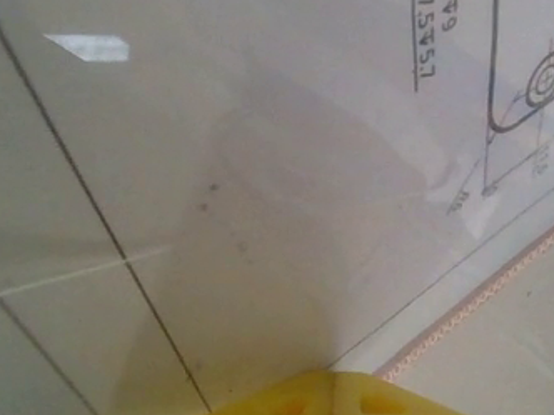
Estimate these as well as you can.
[INFO] the point at (337, 109) z-depth: 0.072 m
[INFO] distance from the point at (299, 289) to the point at (179, 390): 0.020 m
[INFO] true distance the point at (237, 382) to the point at (337, 109): 0.042 m
[INFO] camera-to-point at (399, 262) distance: 0.096 m
[INFO] estimated 3D distance, the point at (391, 342) to the point at (399, 262): 0.019 m
[INFO] depth of the point at (484, 230): 0.107 m
